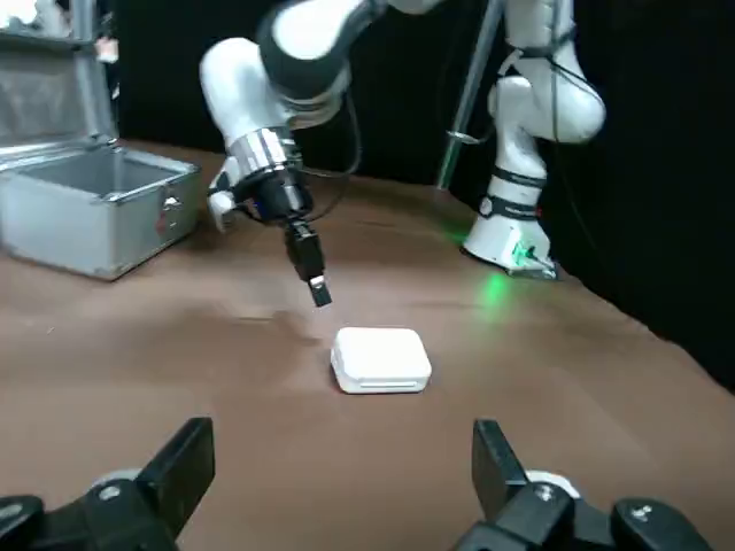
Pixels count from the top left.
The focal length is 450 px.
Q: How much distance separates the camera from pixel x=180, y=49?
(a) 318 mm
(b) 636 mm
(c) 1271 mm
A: (c)
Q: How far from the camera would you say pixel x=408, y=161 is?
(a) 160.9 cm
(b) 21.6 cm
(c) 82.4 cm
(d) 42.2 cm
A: (a)
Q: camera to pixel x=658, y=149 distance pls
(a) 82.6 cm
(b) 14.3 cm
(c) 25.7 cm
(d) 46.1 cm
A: (a)
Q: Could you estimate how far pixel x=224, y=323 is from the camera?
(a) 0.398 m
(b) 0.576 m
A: (b)
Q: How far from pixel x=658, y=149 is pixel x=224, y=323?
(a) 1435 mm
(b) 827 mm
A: (b)
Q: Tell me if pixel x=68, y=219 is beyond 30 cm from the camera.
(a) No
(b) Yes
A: (b)
